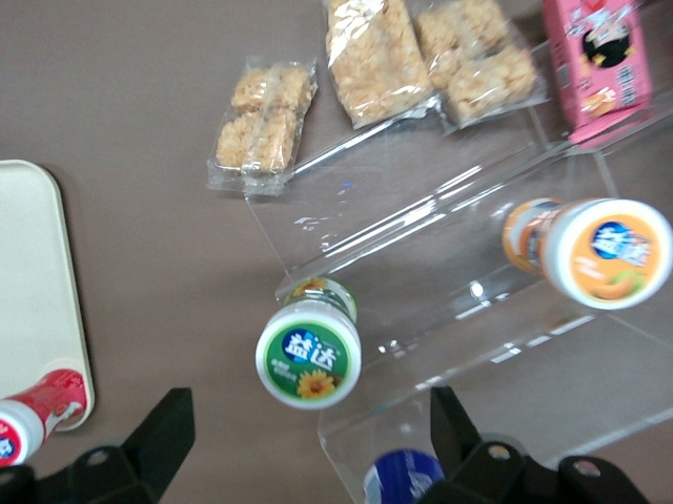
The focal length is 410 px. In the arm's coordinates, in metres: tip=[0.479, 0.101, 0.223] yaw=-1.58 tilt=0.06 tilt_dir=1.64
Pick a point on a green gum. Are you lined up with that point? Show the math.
Green gum: pixel (308, 365)
Where the gripper would land: (328, 343)
Offset right in the image ≈ -0.011 m
Offset up in the image ≈ -0.012 m
Image right, in the arm's axes = (cos(yaw), sin(yaw)) = (cos(-1.58), sin(-1.58)) = (-0.009, -1.000)
Image up, in the arm's axes = (-sin(yaw), cos(yaw)) = (1.000, -0.009)
Move = offset right × image right + offset up × image up = -0.011 × (-0.009, -1.000) + (-0.012) × (1.000, -0.009) = (-0.012, 0.011) m
Target = tip + move = (0.479, 0.101) + (-0.012, 0.011) = (0.467, 0.112) m
Length of the move = √((-0.012)² + 0.011²) = 0.016 m
Lined up (within 0.02 m)? 0.016 < 0.02, so yes
